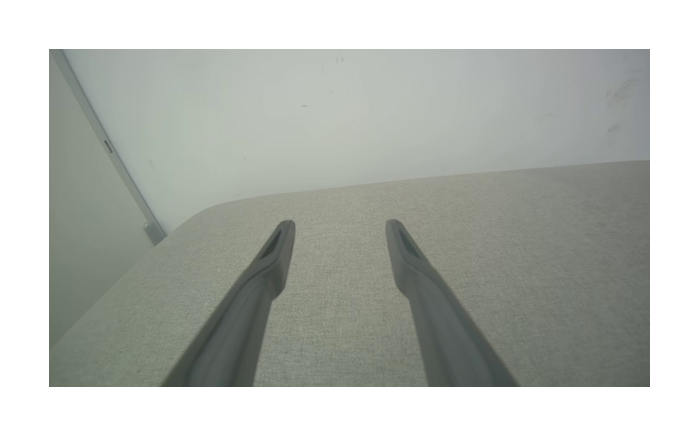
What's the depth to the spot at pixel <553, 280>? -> About 224 millimeters
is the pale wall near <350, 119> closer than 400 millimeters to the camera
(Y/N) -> N
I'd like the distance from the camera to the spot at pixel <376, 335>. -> About 207 millimeters
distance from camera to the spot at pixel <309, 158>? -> About 674 millimeters
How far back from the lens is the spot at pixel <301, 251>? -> About 315 millimeters
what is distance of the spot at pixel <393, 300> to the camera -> About 232 millimeters
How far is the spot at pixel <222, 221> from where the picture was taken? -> About 444 millimeters
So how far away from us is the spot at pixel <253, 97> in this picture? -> About 596 millimeters
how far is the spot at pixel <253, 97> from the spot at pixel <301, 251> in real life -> About 489 millimeters
